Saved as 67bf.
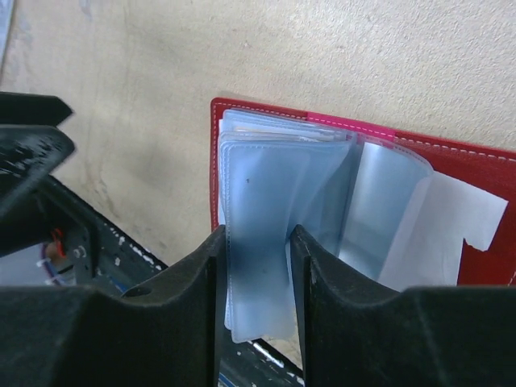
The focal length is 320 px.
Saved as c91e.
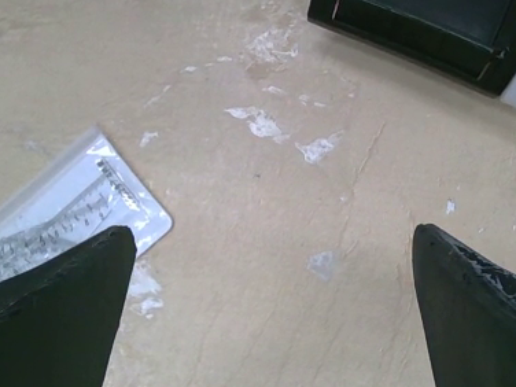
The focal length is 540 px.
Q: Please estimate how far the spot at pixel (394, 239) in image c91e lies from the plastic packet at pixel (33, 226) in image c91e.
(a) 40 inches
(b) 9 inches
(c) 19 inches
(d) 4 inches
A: (b)
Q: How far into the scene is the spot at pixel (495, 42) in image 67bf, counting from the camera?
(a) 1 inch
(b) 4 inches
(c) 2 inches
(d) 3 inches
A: (b)
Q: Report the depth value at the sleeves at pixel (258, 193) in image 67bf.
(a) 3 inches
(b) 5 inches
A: (b)
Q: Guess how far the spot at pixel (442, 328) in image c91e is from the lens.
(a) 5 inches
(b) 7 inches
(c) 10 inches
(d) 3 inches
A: (a)
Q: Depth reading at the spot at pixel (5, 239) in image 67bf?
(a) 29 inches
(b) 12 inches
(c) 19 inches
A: (b)
